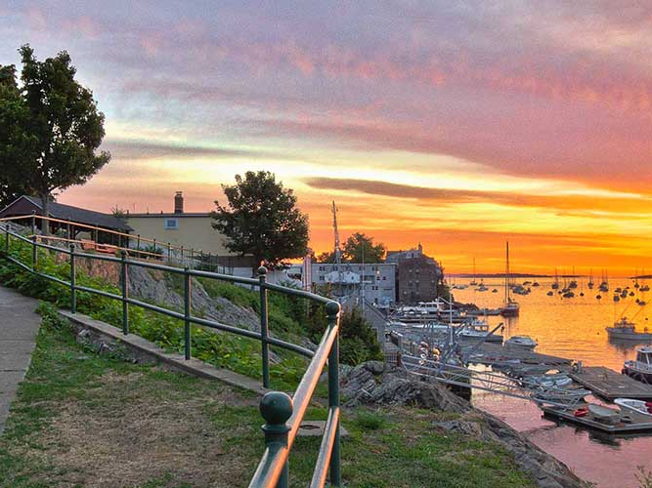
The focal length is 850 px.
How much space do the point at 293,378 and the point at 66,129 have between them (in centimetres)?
2188

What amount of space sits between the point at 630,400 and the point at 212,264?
23.0 metres

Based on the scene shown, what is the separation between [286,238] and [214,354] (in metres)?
44.2

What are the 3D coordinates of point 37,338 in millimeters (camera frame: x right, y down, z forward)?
(-3161, 1033, 9187)

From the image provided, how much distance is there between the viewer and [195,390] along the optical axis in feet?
21.3

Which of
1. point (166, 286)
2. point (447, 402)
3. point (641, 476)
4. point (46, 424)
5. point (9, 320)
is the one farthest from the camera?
point (166, 286)

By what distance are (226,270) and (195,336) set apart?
40778mm

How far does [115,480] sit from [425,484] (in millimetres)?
1623

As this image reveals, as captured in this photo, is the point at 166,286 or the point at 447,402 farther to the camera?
the point at 166,286

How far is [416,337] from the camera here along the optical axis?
4844 cm

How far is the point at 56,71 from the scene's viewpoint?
1060 inches

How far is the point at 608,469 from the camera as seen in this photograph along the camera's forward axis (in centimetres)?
2608

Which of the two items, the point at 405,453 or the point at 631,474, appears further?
the point at 631,474

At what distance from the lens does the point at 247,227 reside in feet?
173

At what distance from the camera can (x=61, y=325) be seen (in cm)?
1007

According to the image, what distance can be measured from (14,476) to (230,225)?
49.7 m

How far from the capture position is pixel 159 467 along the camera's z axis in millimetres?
4415

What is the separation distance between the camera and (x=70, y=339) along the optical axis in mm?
9342

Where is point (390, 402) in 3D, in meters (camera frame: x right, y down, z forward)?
(0.50, 1.24, 6.62)

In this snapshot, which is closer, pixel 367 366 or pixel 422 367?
pixel 367 366

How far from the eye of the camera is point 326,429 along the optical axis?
101 inches

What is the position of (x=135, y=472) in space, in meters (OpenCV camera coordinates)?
(-0.98, 1.17, 4.30)

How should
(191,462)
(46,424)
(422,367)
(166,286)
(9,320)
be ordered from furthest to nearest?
(422,367), (166,286), (9,320), (46,424), (191,462)
